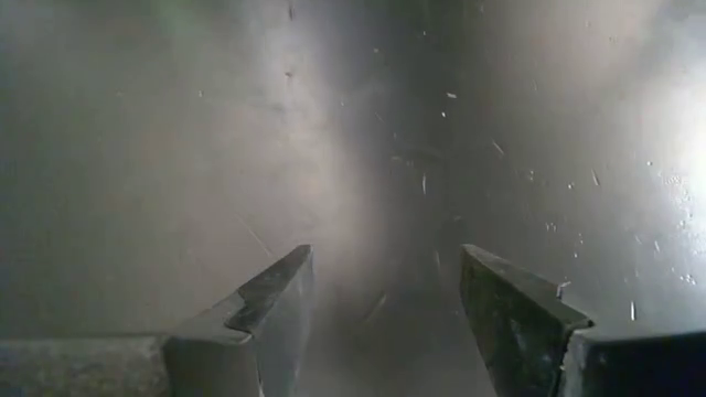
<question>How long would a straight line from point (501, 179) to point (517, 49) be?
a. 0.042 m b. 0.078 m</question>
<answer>b</answer>
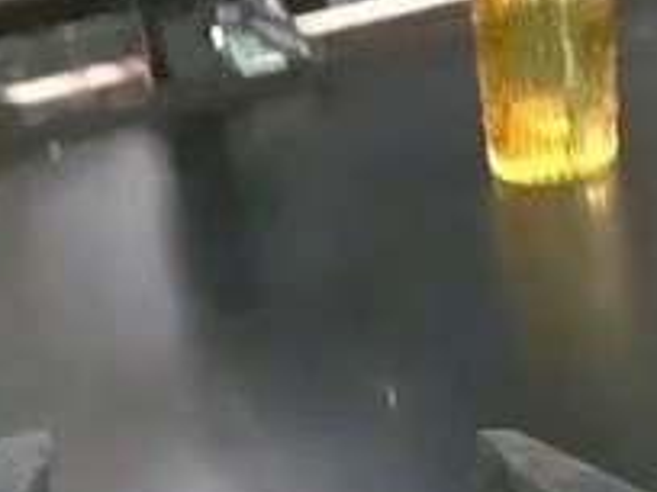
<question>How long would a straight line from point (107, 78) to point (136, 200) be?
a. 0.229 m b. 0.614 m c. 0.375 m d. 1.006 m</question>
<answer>a</answer>
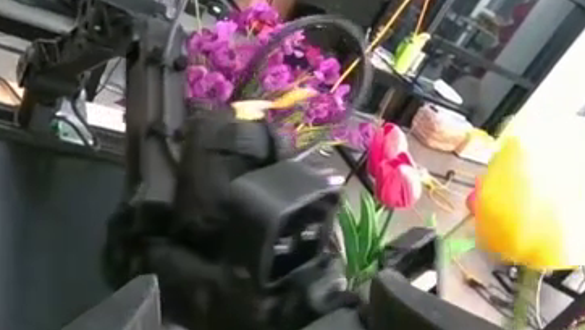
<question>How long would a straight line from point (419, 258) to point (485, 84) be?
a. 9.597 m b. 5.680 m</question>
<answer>b</answer>
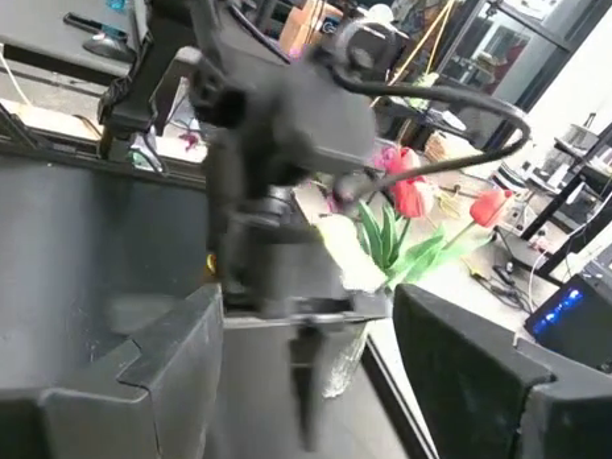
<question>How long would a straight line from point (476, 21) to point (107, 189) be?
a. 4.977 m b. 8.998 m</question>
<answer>a</answer>
